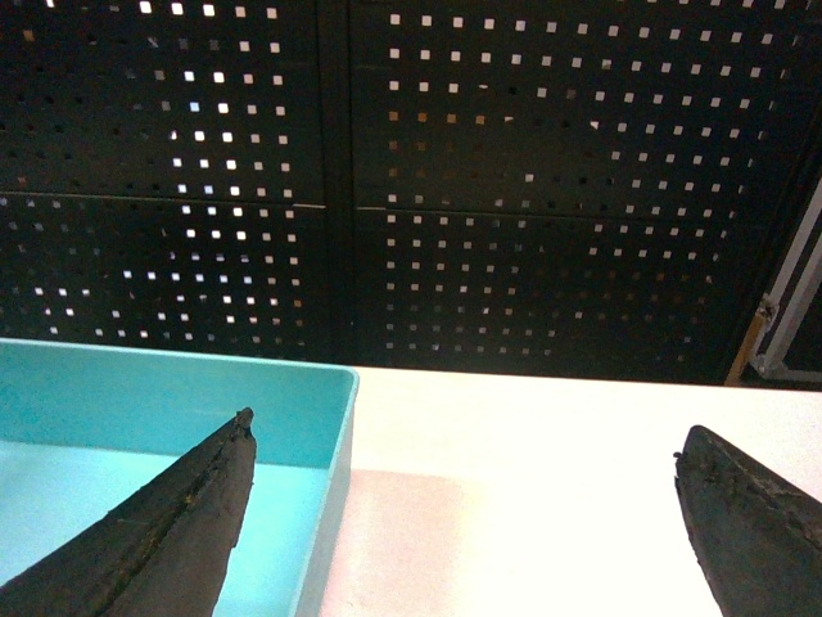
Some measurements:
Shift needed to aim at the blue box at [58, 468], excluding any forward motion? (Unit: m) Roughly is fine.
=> Go 0.30 m to the left and 0.23 m down.
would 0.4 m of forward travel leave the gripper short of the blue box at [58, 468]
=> no
